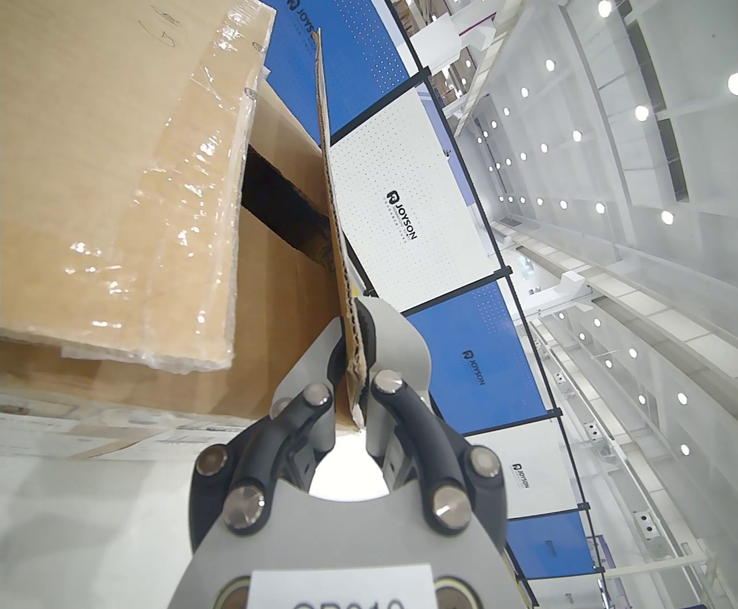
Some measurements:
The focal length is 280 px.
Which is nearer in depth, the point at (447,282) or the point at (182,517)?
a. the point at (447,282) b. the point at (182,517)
b. the point at (182,517)
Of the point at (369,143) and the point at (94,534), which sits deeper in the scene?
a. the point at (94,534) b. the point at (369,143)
b. the point at (369,143)
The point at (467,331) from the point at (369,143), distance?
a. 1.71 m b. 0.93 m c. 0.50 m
a. 1.71 m
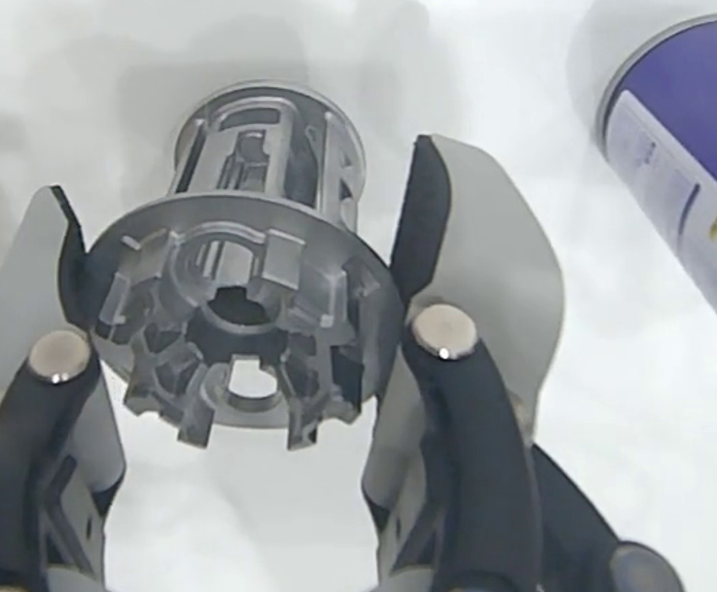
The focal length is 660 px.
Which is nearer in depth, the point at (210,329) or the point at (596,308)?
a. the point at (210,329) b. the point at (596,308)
a. the point at (210,329)
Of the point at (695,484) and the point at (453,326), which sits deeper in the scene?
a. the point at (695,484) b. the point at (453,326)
a. the point at (695,484)
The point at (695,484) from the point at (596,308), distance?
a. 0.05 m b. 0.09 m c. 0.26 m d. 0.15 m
b. 0.09 m
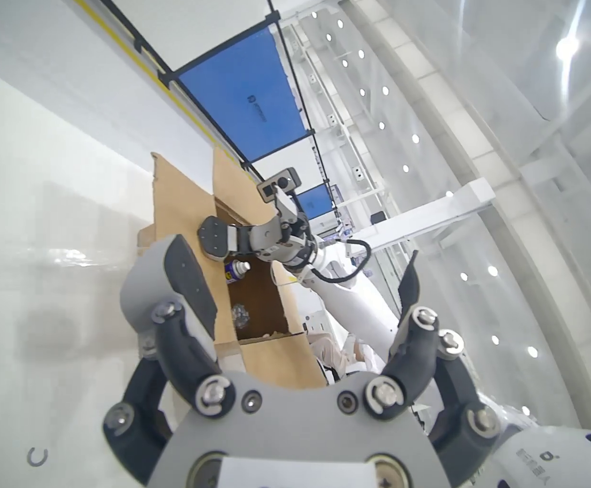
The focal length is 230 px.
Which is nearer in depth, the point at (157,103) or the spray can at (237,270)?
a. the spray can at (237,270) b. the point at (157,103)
a. the spray can at (237,270)
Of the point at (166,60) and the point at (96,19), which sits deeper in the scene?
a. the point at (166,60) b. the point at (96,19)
a. the point at (166,60)
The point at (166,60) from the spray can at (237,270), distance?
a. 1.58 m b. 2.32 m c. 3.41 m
b. 2.32 m
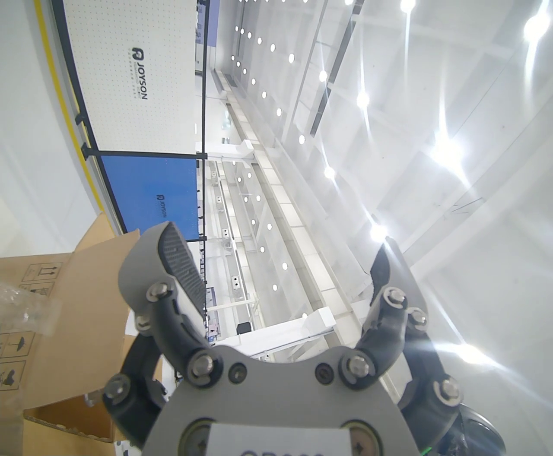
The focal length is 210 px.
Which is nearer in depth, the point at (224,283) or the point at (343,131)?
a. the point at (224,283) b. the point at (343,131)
b. the point at (343,131)
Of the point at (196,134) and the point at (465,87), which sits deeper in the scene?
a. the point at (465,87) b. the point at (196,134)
a. the point at (465,87)
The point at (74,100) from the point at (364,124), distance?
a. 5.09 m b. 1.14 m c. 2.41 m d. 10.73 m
a. 5.09 m
